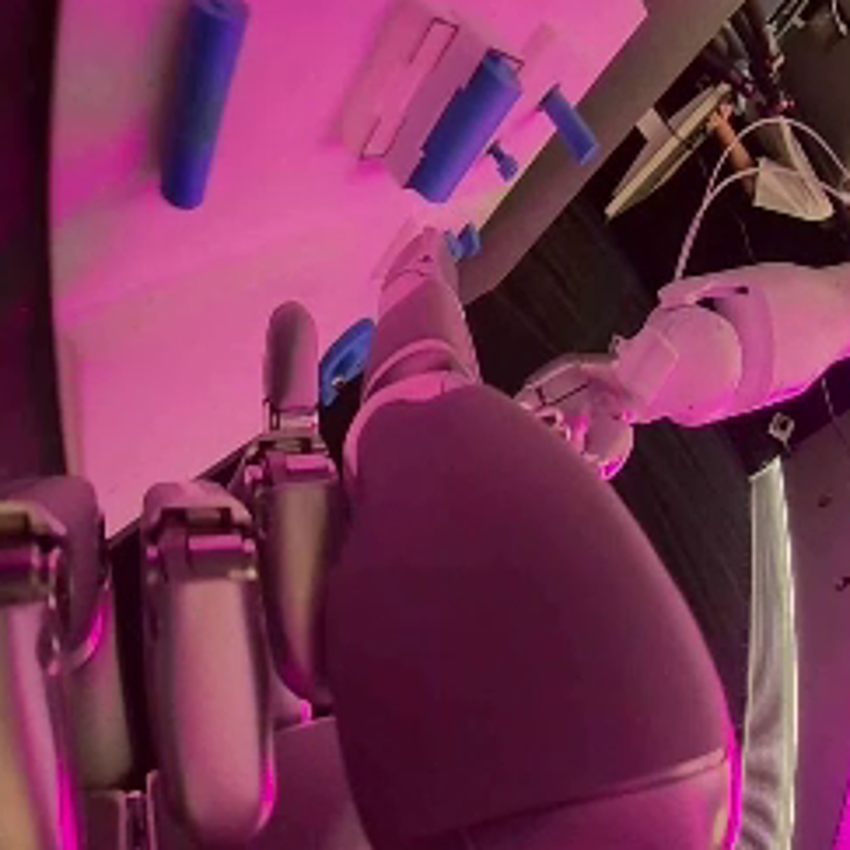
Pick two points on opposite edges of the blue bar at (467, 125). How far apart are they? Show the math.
Actual size ≈ 6.2 cm
Edge pixels: (424, 194), (510, 58)
Size in pixels = √((510 - 424)² + (194 - 58)²) = 161 px
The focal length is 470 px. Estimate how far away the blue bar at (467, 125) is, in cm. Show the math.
Depth = focal length · actual size / size in pixels = 470 · 6.2 / 161 = 18.1 cm
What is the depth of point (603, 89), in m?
0.36
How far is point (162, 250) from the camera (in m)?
0.15
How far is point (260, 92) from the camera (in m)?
0.13
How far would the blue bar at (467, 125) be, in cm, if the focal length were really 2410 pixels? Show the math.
Depth = focal length · actual size / size in pixels = 2410 · 6.2 / 161 = 92.8 cm
